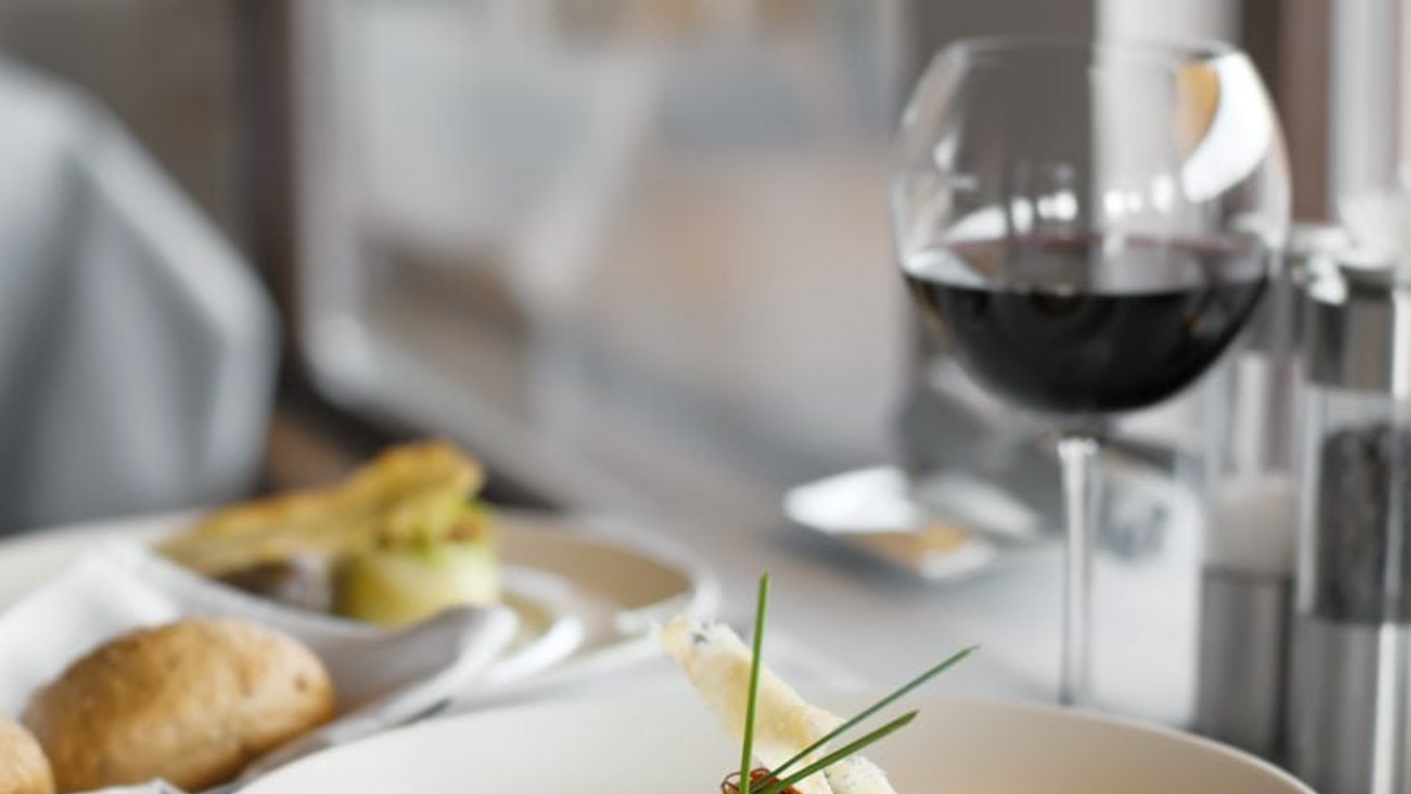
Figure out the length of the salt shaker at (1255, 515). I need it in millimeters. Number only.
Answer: 147
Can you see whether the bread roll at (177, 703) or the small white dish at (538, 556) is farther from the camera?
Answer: small white dish
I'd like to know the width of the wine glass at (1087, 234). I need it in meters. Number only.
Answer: 0.104
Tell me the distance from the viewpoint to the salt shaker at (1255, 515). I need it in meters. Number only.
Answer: 0.903
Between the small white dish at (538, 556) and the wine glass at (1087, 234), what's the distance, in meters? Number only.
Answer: 0.273
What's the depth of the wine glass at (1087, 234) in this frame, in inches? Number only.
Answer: 34.6
